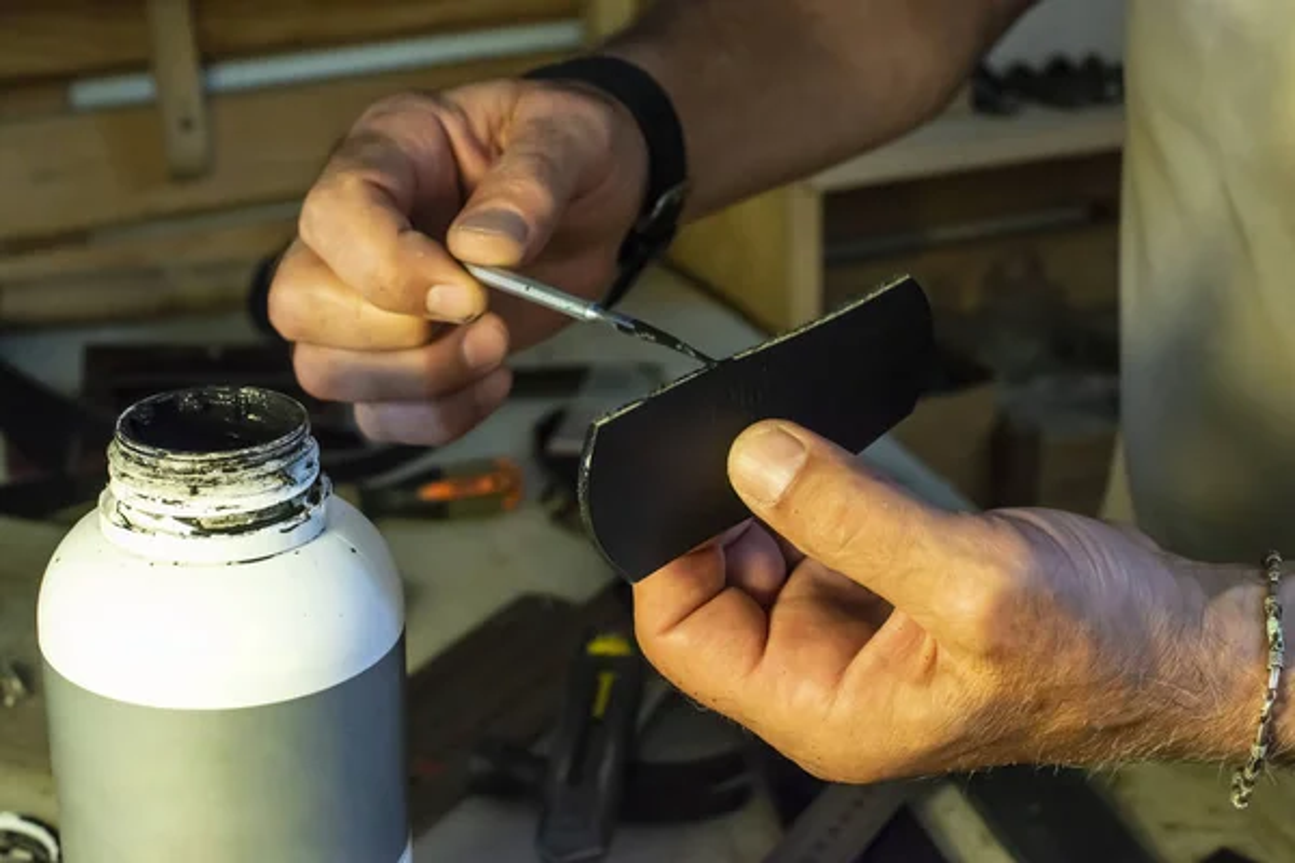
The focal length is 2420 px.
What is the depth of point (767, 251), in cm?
105.5
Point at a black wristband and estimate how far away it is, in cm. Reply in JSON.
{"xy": [659, 154], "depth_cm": 75.0}
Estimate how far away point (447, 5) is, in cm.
104.8
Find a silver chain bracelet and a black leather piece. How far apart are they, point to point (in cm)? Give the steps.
Silver chain bracelet: at (1272, 685), depth ≈ 56.8 cm
Black leather piece: at (730, 395), depth ≈ 55.8 cm
Offset in the image plane ≈ 14.5 cm
Depth offset = 56.8 − 55.8 = 1.0 cm
Distance = √(offset in the image plane² + depth offset²) = √(14.5² + 1.0²) = 14.5 cm
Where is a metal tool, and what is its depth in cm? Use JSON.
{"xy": [581, 309], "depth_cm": 62.1}
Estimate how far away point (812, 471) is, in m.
0.53
